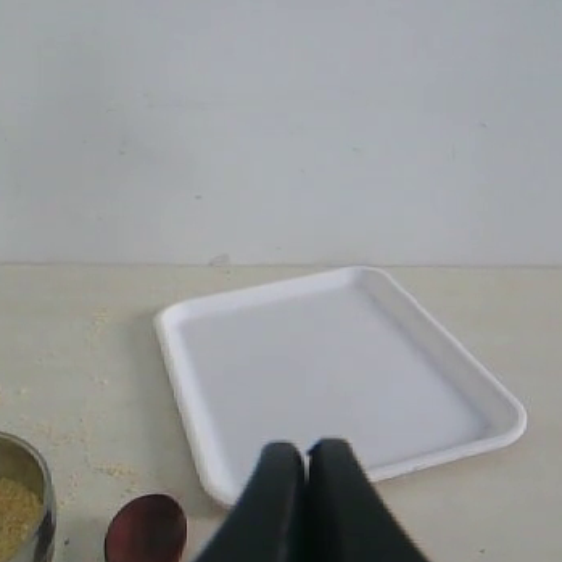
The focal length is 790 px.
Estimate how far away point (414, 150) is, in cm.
64.4
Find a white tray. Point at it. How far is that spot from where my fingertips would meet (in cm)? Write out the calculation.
Where the fingertips would meet: pixel (306, 496), depth ≈ 12.0 cm
White tray: pixel (305, 359), depth ≈ 56.7 cm
Ahead = object depth - fingertip depth = 56.7 - 12.0 = 44.7 cm
Right of the fingertips ≈ -0.3 cm
Down from the fingertips ≈ 2.1 cm
Distance = √(ahead² + right² + down²) = √(44.7² + (-0.3)² + 2.1²) = 44.8 cm
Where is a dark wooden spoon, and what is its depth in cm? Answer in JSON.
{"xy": [144, 545], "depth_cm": 40.0}
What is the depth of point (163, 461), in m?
0.47
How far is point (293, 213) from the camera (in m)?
0.69
